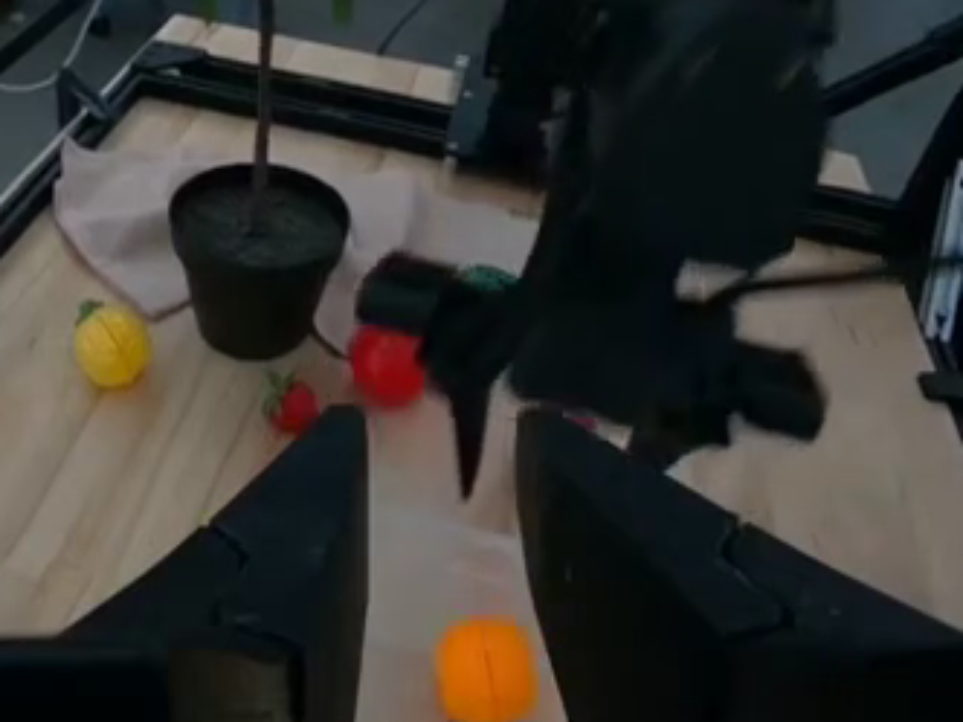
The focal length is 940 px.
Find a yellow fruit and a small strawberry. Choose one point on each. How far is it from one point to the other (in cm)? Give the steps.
Yellow fruit: at (111, 332), depth ≈ 60.9 cm
Small strawberry: at (291, 395), depth ≈ 60.5 cm
Difference in the image plane ≈ 12.4 cm
Depth difference = 60.9 − 60.5 = 0.4 cm
Distance = √(difference in the image plane² + depth difference²) = √(12.4² + 0.4²) = 12.4 cm
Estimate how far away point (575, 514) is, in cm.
8.5
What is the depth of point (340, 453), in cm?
9.1
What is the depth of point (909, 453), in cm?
66.5
